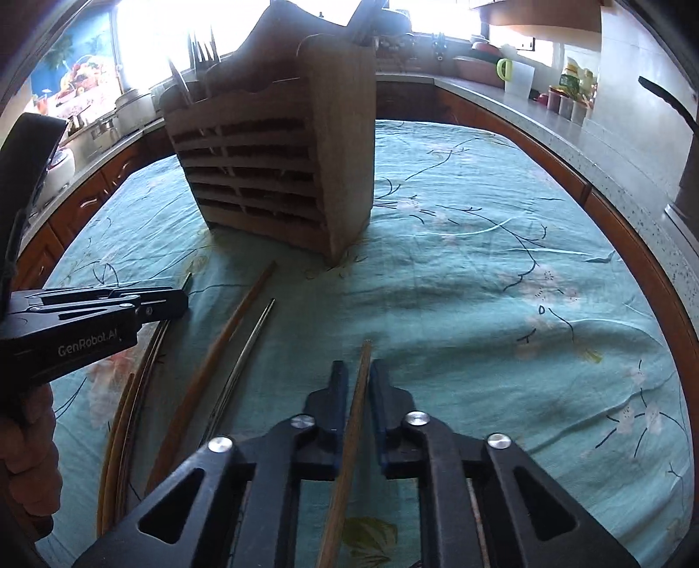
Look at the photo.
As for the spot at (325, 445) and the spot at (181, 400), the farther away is the spot at (181, 400).
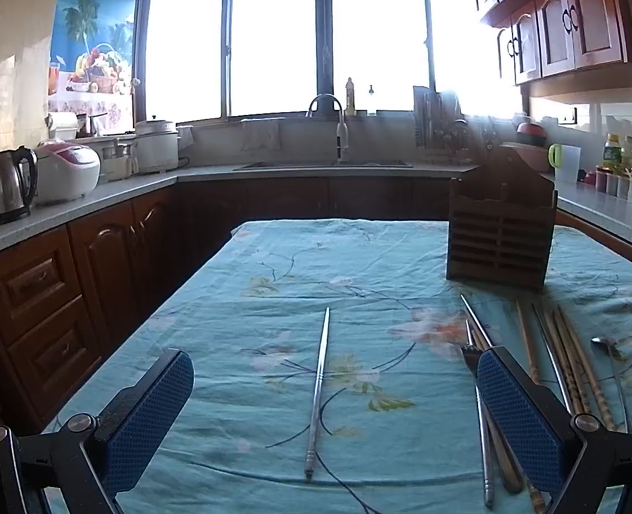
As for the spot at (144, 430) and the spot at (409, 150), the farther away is the spot at (409, 150).
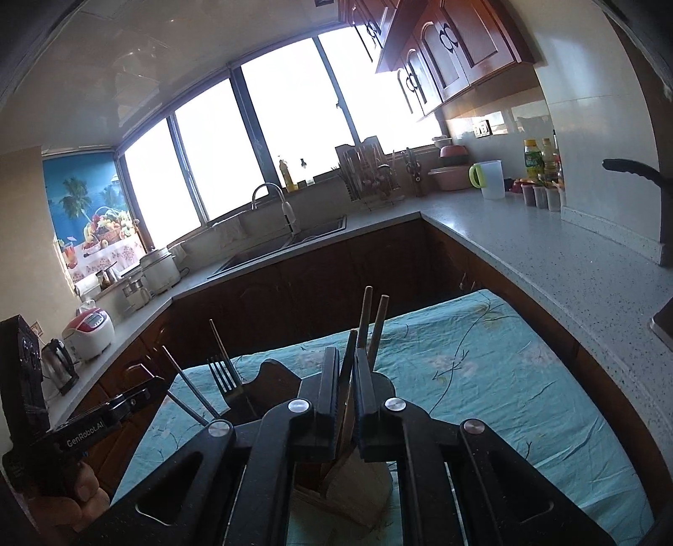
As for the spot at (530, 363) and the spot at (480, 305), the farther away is the spot at (480, 305).
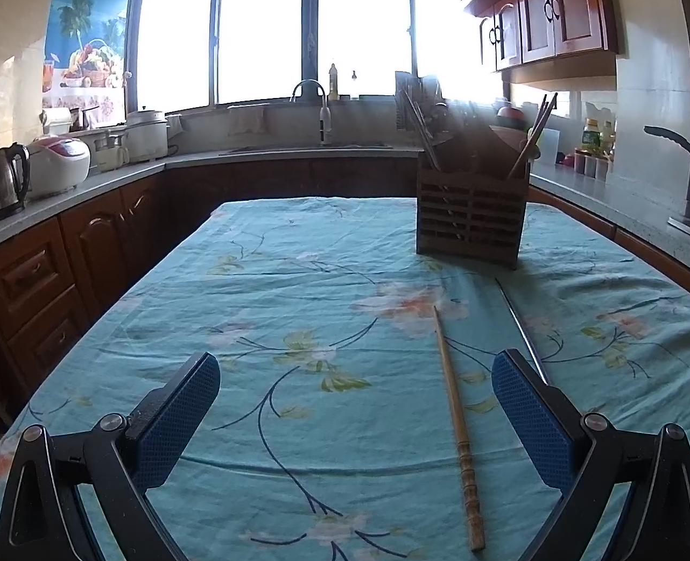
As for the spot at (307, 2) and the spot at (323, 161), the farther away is the spot at (307, 2).
